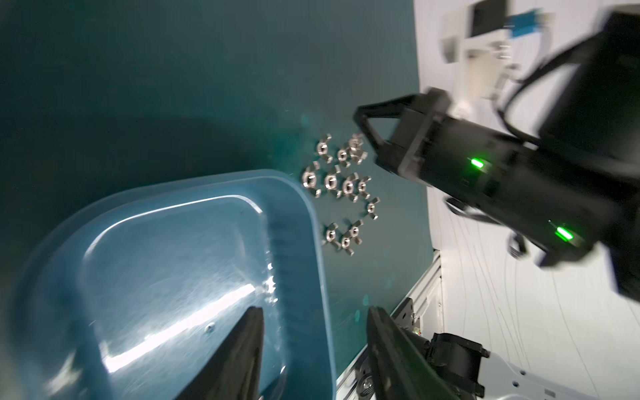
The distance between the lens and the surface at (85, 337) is 0.14m.
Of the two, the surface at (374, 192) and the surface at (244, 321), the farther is the surface at (374, 192).
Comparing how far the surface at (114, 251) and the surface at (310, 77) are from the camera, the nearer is the surface at (114, 251).
